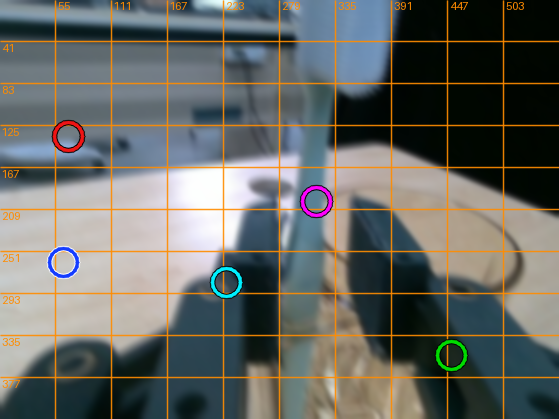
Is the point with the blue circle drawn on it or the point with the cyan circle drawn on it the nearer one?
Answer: The point with the cyan circle drawn on it.
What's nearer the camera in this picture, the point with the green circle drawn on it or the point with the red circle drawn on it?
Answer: The point with the green circle drawn on it.
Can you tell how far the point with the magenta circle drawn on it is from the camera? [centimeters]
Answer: 9.1cm.
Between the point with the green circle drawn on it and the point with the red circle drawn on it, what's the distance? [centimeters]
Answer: 157.6cm.
